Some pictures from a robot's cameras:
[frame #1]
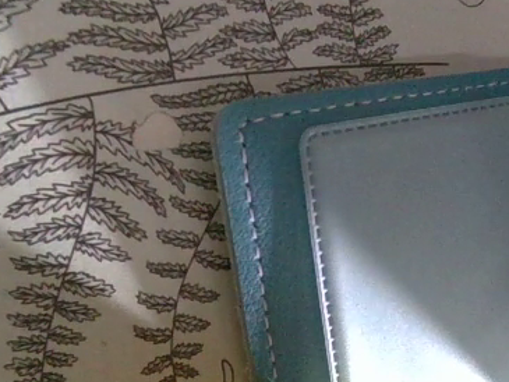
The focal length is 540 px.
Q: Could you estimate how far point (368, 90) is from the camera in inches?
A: 3.7 inches or so.
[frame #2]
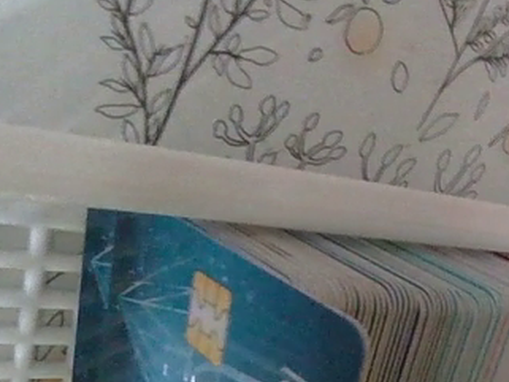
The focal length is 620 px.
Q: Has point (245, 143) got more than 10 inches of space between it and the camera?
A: No.
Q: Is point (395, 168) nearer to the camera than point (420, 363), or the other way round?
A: Looks like point (420, 363).
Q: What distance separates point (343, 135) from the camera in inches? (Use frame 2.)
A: 5.2 inches from the camera.
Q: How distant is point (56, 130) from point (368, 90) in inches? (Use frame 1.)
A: Roughly 2.0 inches.
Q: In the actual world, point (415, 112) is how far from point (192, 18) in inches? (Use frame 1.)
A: ~1.6 inches
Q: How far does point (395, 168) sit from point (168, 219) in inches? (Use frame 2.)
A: 2.8 inches or so.
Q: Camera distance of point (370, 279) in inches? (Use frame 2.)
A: Depth: 3.1 inches.
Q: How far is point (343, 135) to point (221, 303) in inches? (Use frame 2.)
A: About 2.5 inches apart.
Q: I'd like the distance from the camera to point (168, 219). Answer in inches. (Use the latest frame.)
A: It's 3.5 inches away.
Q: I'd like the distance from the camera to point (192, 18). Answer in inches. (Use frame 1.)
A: 3.5 inches.
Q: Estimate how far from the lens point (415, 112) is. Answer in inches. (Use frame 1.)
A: 3.9 inches or so.
